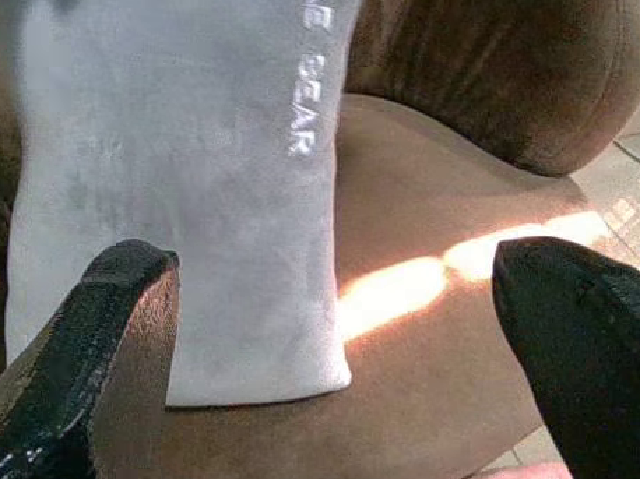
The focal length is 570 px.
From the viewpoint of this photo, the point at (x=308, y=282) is 17.3 inches away.
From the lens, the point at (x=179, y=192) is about 14.0 inches away.
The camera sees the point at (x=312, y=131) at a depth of 14.2 inches.
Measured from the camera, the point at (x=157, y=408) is 3.6 inches away.
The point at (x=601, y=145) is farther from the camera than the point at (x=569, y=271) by 25.6 inches.
